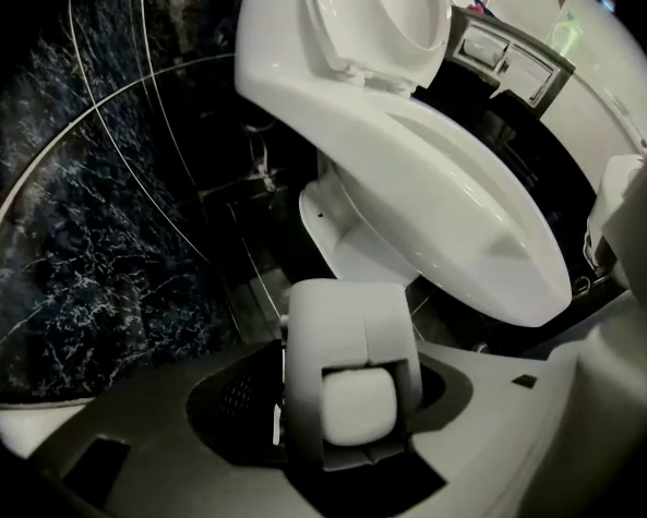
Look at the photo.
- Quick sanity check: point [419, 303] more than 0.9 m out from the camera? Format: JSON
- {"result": false}
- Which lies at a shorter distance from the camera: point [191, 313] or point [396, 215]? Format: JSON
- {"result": "point [396, 215]"}
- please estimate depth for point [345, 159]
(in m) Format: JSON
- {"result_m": 0.138}
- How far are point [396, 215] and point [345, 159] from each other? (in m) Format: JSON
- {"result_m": 0.070}
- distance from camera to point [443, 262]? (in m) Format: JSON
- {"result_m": 0.121}
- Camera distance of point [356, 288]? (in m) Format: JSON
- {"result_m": 0.078}
